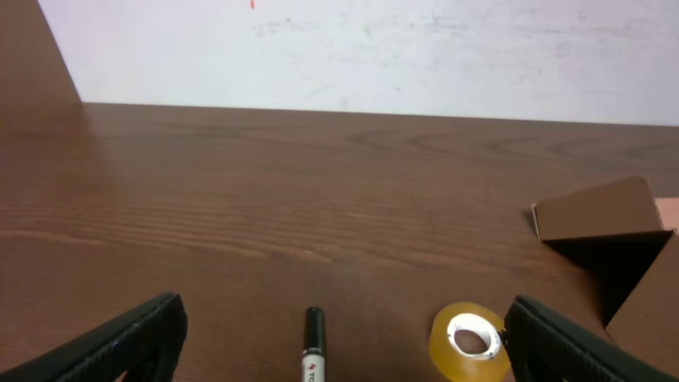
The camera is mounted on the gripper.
Q: What's the depth to the point at x=574, y=230?
A: Somewhere near 29.3 centimeters.
Q: Out of the point at x=562, y=67 and the point at x=535, y=201, which one is the farther away?
A: My answer is the point at x=562, y=67.
Q: How far off is the point at x=536, y=293 from whoever took this picture?
A: Close to 28.9 centimeters.
Q: 100 centimeters: is the point at x=40, y=25 farther than that from the camera? (yes/no)
A: No
Q: Please tell me the depth of the point at x=410, y=74 as seen from the camera.
A: I'd estimate 55.3 centimeters.
Q: What's the distance from my viewpoint to the point at x=23, y=100?
A: About 55.8 centimeters.
Q: distance from the point at x=536, y=293 to the point at x=562, y=67?
A: That's roughly 39.7 centimeters.
